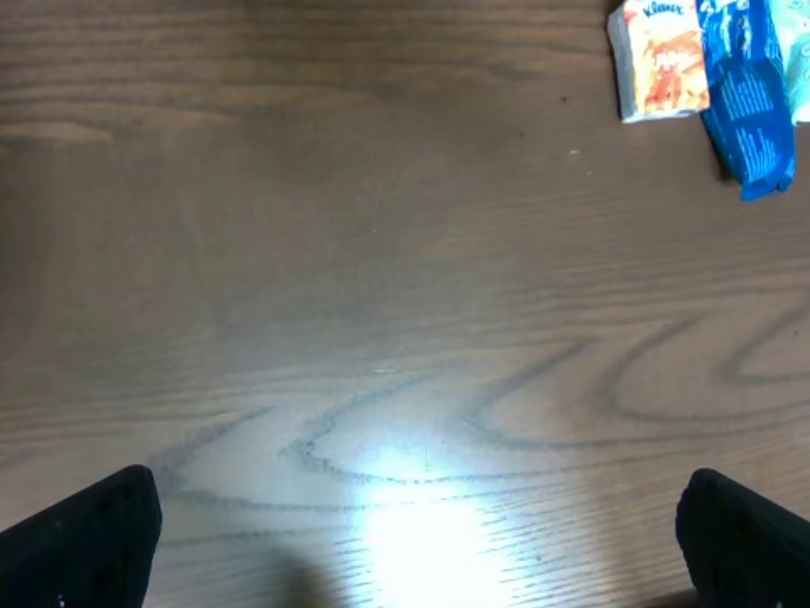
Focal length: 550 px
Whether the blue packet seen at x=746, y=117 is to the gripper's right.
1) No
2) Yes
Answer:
2
